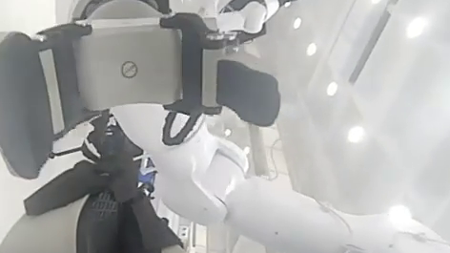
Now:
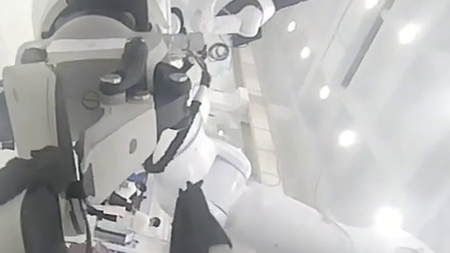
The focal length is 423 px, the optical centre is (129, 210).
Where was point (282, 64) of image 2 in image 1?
[288, 61]
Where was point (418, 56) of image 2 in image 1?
[425, 50]
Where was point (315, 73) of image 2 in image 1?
[321, 69]
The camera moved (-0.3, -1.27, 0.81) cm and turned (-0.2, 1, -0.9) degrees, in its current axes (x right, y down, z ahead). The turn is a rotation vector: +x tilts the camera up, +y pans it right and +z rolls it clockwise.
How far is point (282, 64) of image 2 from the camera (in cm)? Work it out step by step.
In image 1: (288, 61)
Lens distortion: small
Corrected for the turn = (288, 61) rotated by (0.2, -1, 0.9) degrees = (282, 63)
Shift in y = 63 - 64 = -1 px, too small to triangulate
Depth ≈ 671.4 cm
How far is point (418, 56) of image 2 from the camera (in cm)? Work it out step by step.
In image 1: (425, 50)
Lens distortion: small
Corrected for the turn = (425, 50) rotated by (0.2, -1, 0.9) degrees = (417, 55)
Shift in x = 417 - 418 = -1 px, too small to triangulate
Depth ≈ 504.2 cm
